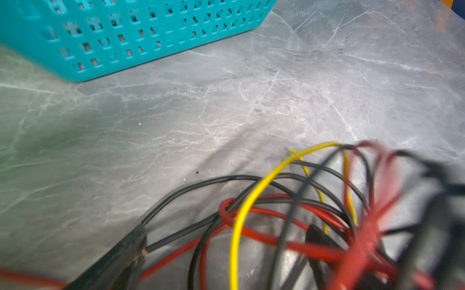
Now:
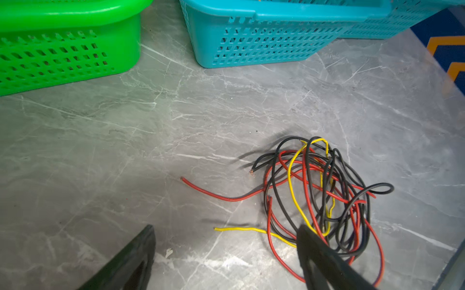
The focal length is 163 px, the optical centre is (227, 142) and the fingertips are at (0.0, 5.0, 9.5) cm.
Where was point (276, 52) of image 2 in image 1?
[206, 25]
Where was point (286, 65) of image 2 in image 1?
[232, 42]
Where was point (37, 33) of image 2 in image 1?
out of view
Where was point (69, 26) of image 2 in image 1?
out of view
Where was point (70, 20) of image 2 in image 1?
out of view
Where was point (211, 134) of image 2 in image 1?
[98, 214]
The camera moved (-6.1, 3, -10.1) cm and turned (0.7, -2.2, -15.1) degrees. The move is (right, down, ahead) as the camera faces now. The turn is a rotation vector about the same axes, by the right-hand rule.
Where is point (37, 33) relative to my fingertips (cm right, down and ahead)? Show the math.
Same point in image 1: out of view, so can't triangulate
Depth by eye ≈ 11.4 cm
Right of the camera ≈ -13.3 cm
Down from the camera ≈ -7.2 cm
Offset = (right, down, depth) − fingertips = (-13.3, -7.2, 11.4) − (0.0, 5.0, 9.5) = (-13.3, -12.2, 1.9) cm
Is that point where the fingertips would close? no
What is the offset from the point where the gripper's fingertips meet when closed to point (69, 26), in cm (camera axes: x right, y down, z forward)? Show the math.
Same point in image 1: out of view, so can't triangulate
Depth by eye ≈ 10.4 cm
Right of the camera ≈ -10.1 cm
Down from the camera ≈ -7.0 cm
Offset = (right, down, depth) − fingertips = (-10.1, -7.0, 10.4) − (0.0, 5.0, 9.5) = (-10.1, -12.0, 0.9) cm
Is that point where the fingertips would close? no
